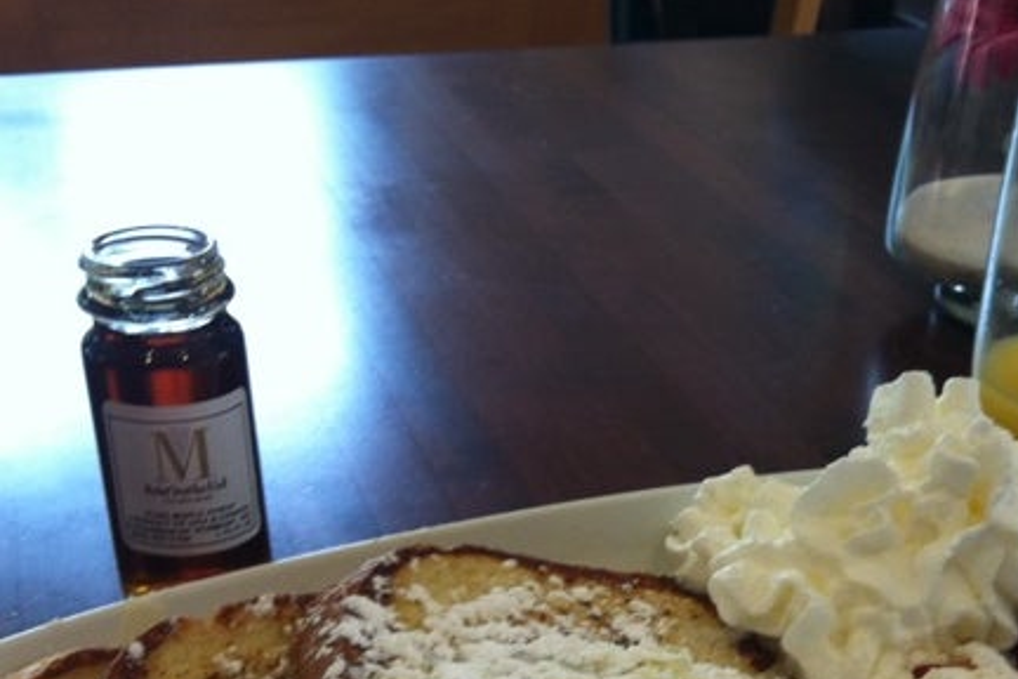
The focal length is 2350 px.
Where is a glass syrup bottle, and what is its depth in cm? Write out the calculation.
Location: (173, 406)
Edge pixels: (144, 227), (196, 576)
Size in pixels = sqrt((196 - 144)**2 + (576 - 227)**2) = 353 px
True size ~ 6.7 cm
Distance = focal length * true size / size in pixels = 2350 * 6.7 / 353 = 44.6 cm
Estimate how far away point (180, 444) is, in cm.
44.2
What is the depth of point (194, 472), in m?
0.445
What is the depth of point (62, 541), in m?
0.493
